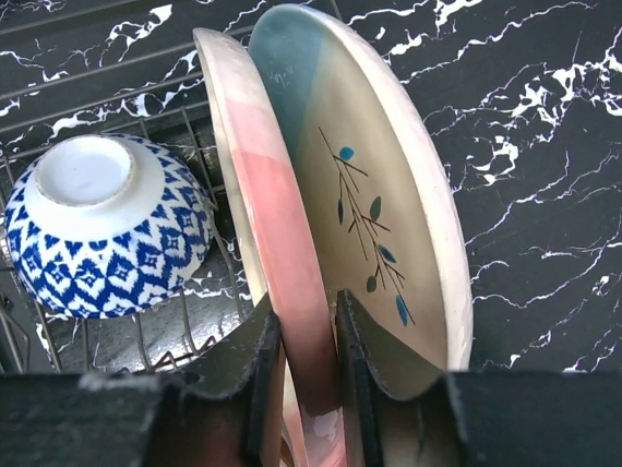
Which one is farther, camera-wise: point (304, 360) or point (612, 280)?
Point (612, 280)

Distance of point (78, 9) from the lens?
31.7 centimeters

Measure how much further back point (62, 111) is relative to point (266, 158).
19.5 centimeters

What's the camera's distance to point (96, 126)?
31.3 centimeters

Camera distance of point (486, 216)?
34.2 centimeters

